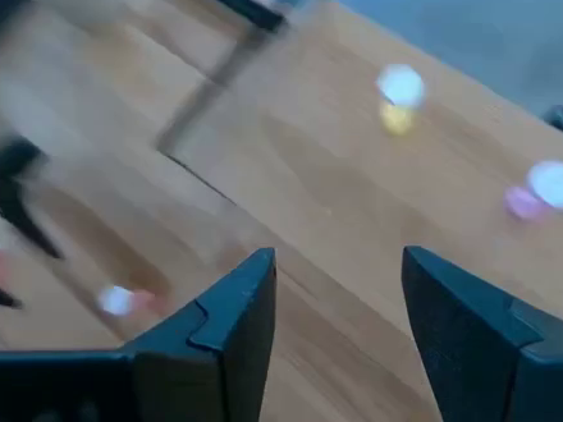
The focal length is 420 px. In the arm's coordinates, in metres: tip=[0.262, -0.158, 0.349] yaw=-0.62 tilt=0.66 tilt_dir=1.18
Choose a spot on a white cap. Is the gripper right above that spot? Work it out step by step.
White cap: at (402, 87)
Going straight down, the gripper lands at: (368, 295)
Error right in the picture ≈ 0.029 m
Error up in the picture ≈ 0.134 m
Picture right, in the arm's axes = (cos(yaw), sin(yaw)) = (cos(-0.62), sin(-0.62)) = (0.814, -0.581)
Picture up, in the arm's axes = (-sin(yaw), cos(yaw)) = (0.581, 0.814)
Move = error right * picture right + error up * picture up = 0.029 * (0.814, -0.581) + 0.134 * (0.581, 0.814) = (0.101, 0.092) m
Target = tip + move = (0.262, -0.158) + (0.101, 0.092) = (0.363, -0.066) m
Distance to move = sqrt(0.101^2 + 0.092^2) = 0.137 m
Lined up (within 0.02 m)? 0.137 >= 0.02, so no
